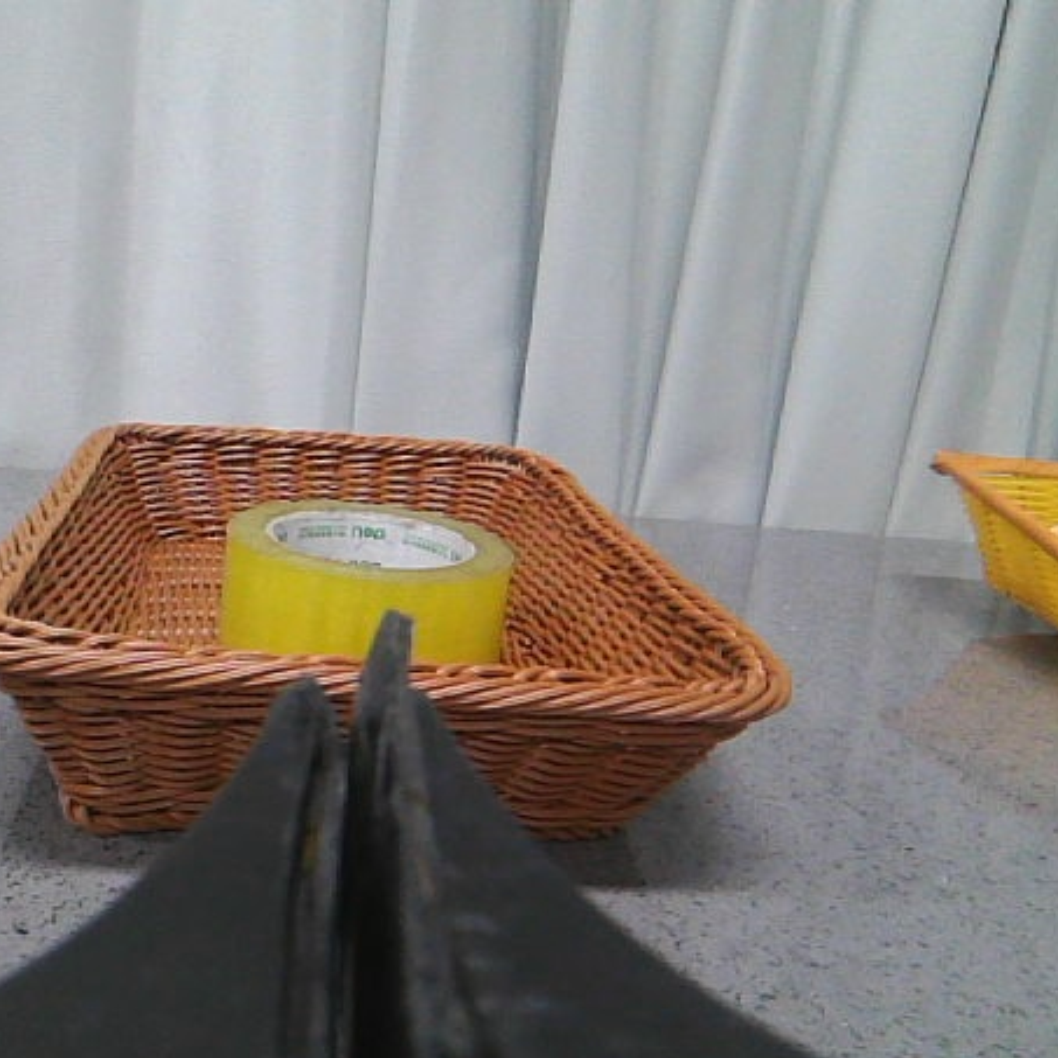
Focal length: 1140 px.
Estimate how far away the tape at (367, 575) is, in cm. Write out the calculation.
Actual size ≈ 10.5 cm
Edge pixels: (224, 572), (509, 590)
Size in pixels = √((509 − 224)² + (590 − 572)²) = 286 px
Depth = focal length × actual size / size in pixels = 1140 × 10.5 / 286 = 41.9 cm
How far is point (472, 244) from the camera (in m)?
0.765
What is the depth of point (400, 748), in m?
0.099
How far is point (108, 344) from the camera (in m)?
0.768
